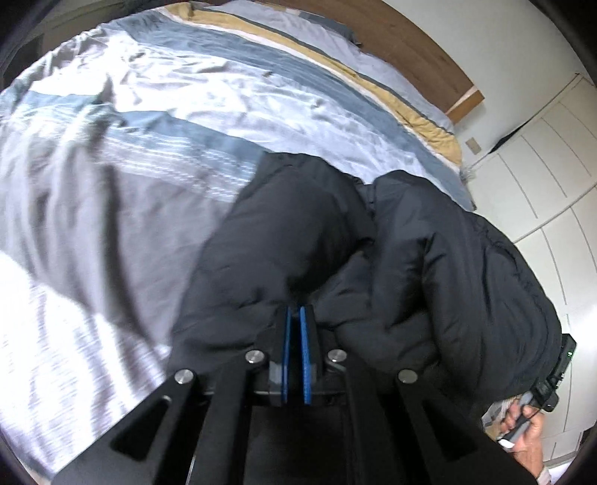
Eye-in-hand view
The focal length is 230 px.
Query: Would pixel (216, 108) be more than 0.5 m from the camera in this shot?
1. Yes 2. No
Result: 2. No
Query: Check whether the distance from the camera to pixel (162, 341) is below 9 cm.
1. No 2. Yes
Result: 1. No
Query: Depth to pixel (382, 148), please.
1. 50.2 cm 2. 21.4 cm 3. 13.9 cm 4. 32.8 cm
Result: 1. 50.2 cm
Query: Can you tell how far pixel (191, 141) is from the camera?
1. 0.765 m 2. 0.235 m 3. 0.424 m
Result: 2. 0.235 m
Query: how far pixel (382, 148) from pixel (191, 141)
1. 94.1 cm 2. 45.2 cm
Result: 2. 45.2 cm
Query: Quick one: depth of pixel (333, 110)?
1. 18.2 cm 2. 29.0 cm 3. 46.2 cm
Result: 3. 46.2 cm
